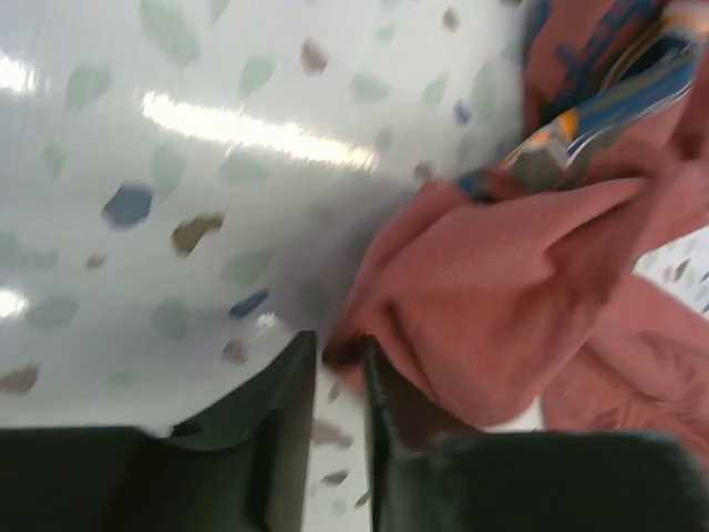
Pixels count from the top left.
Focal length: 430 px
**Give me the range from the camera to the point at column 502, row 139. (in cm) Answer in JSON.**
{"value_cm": 20.8}

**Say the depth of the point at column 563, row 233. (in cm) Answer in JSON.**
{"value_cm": 14.9}

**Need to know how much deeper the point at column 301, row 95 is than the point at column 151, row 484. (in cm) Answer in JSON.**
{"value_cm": 12.2}

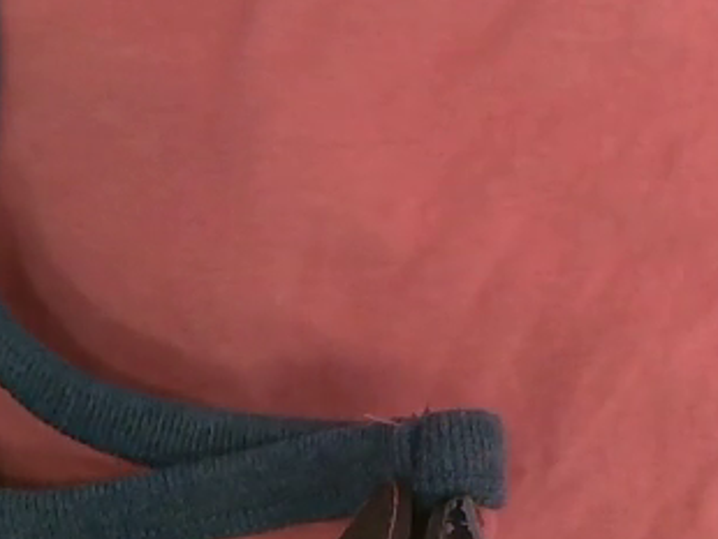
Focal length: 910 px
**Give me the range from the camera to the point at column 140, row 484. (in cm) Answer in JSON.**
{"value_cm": 17.6}

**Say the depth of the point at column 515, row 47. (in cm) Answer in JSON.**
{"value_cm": 19.8}

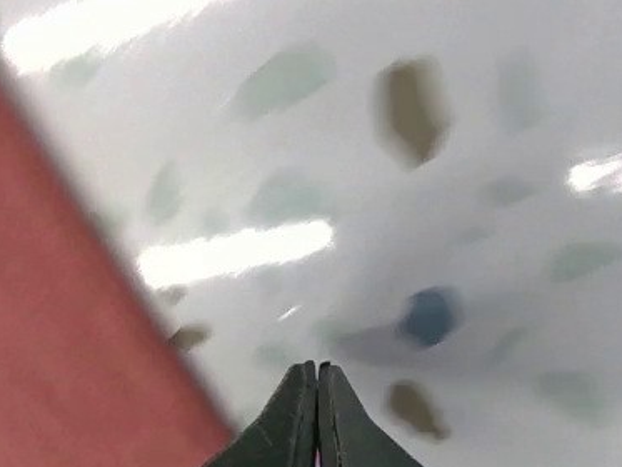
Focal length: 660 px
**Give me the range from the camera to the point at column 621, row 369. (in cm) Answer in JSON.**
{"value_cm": 13.9}

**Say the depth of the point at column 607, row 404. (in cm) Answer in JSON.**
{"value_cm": 14.2}

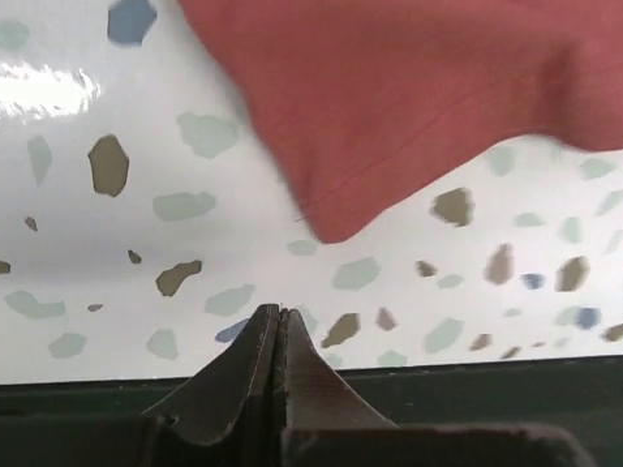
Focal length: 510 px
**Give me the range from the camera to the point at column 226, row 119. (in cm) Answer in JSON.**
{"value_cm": 16.4}

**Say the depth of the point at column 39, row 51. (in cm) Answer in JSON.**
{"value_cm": 14.3}

